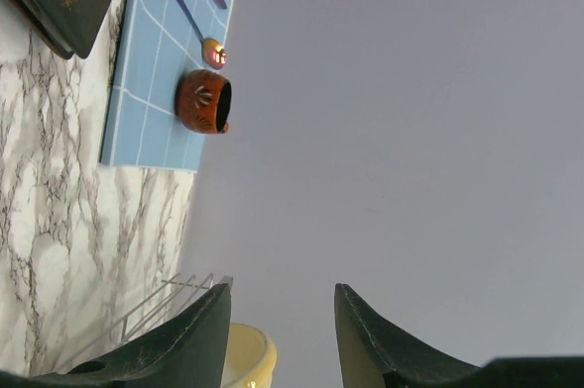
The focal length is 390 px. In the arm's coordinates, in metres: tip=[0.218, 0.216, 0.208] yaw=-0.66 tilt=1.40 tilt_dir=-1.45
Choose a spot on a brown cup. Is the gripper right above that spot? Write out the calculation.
Brown cup: at (202, 93)
Going straight down, the gripper lands: left of the picture
Gap right in the picture ≈ 0.149 m
Gap up in the picture ≈ -0.358 m
Picture right, in the arm's axes = (cos(yaw), sin(yaw)) = (cos(-0.66), sin(-0.66)) = (0.790, -0.613)
Picture up, in the arm's axes = (-sin(yaw), cos(yaw)) = (0.613, 0.790)
Move = gap right × picture right + gap up × picture up = 0.149 × (0.790, -0.613) + (-0.358) × (0.613, 0.790) = (-0.102, -0.374) m
Goal = tip + move = (0.218, 0.216) + (-0.102, -0.374) = (0.116, -0.158) m
Length of the move = √((-0.102)² + (-0.374)²) = 0.388 m
Lined up (within 0.02 m)? 0.388 ≥ 0.02, so no
